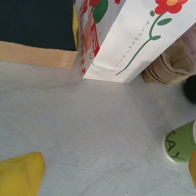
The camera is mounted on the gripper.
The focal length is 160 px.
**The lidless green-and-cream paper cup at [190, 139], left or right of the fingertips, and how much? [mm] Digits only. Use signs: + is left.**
-130

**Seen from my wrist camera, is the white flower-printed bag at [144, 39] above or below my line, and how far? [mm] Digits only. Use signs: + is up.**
47

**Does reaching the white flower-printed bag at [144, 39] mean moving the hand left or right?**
right

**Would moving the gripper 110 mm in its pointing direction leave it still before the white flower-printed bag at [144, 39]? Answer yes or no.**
Yes.

